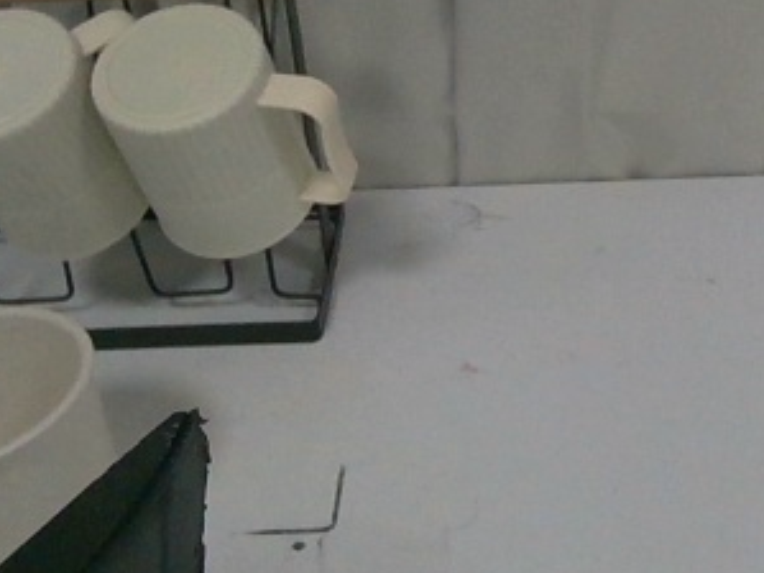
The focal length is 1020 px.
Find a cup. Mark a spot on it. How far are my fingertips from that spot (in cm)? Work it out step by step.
Where the fingertips would meet: pixel (579, 418), depth ~ 10.0 cm
Cup: pixel (200, 113), depth ~ 41.6 cm
Forward = object depth - fingertip depth = 41.6 - 10.0 = 31.6 cm
Right of the fingertips ~ -13.0 cm
Down from the fingertips ~ -5.3 cm
Straight-line distance = sqrt(forward**2 + right**2 + down**2) = sqrt(31.6**2 + (-13.0)**2 + (-5.3)**2) = 34.6 cm
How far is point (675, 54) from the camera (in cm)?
58.9
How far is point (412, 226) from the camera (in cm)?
61.1
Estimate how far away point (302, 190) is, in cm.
48.4
